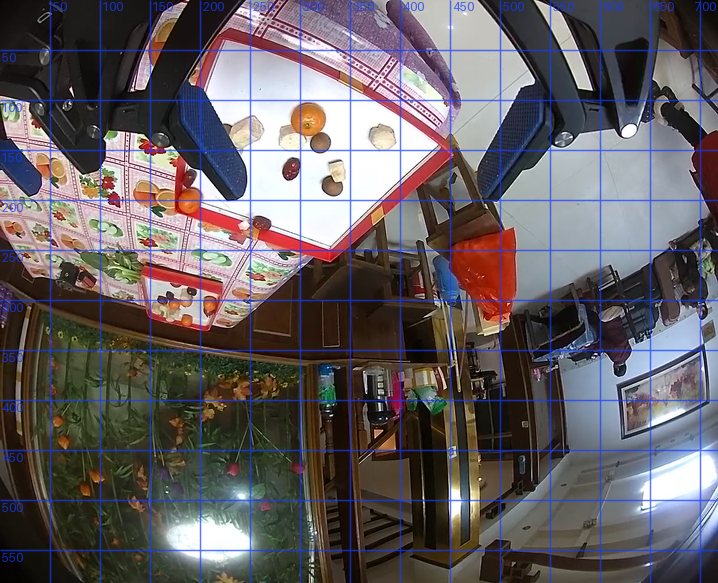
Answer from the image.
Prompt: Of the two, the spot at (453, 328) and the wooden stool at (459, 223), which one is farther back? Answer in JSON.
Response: {"estimate": "spot at (453, 328)"}

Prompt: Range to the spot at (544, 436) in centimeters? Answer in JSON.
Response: {"estimate_cm": 317}

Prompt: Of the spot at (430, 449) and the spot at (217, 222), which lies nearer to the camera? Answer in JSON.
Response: {"estimate": "spot at (217, 222)"}

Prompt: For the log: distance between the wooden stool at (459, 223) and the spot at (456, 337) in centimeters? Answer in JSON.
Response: {"estimate_cm": 148}

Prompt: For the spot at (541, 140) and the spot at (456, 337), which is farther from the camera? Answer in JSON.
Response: {"estimate": "spot at (456, 337)"}

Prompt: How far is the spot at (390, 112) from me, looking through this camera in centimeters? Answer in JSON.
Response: {"estimate_cm": 24}

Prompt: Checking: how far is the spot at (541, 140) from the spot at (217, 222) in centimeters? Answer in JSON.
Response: {"estimate_cm": 39}

